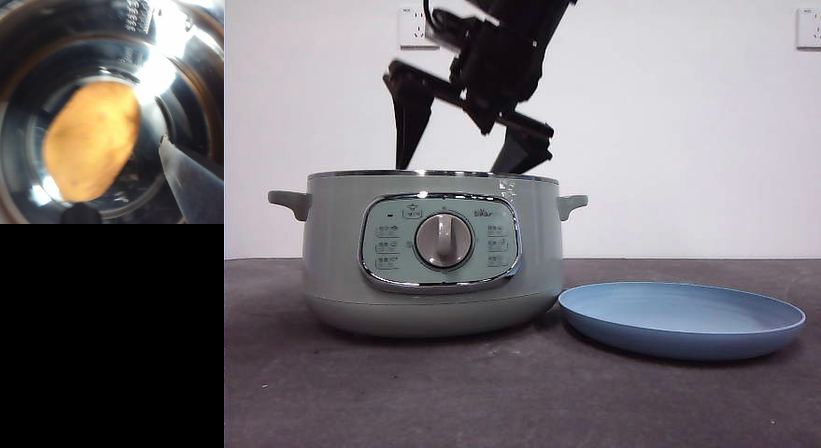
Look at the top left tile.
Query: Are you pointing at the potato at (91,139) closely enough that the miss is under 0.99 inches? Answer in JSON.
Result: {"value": true}
